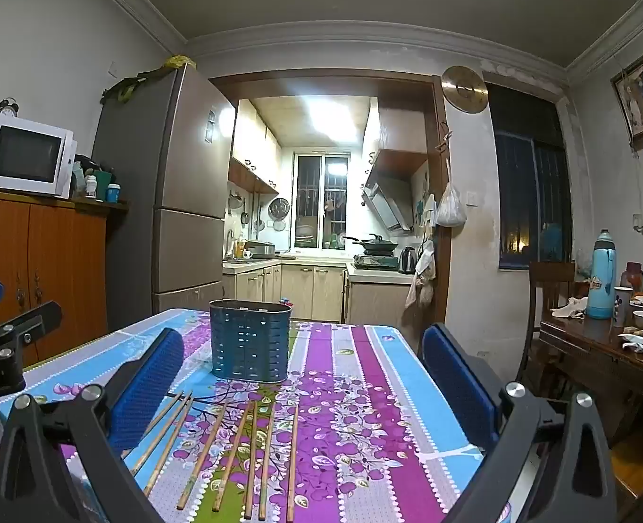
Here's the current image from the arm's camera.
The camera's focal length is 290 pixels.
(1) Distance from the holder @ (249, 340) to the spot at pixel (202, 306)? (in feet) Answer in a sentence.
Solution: The spot at pixel (202, 306) and the holder @ (249, 340) are 3.3 feet apart.
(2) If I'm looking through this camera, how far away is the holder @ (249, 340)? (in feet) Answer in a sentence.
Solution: Seen from the camera, the holder @ (249, 340) lies at a depth of 1.6 feet.
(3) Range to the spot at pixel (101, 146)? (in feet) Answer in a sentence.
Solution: The range from the camera to the spot at pixel (101, 146) is 3.6 feet.
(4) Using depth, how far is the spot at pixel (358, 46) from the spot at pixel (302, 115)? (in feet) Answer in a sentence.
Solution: The real-world distance between the spot at pixel (358, 46) and the spot at pixel (302, 115) is approximately 4.3 feet.
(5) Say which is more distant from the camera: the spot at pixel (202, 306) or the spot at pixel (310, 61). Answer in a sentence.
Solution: When the spot at pixel (202, 306) and the spot at pixel (310, 61) are compared by camera distance, the farther is the spot at pixel (310, 61).
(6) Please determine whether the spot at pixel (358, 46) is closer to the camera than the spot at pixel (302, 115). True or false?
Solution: True.
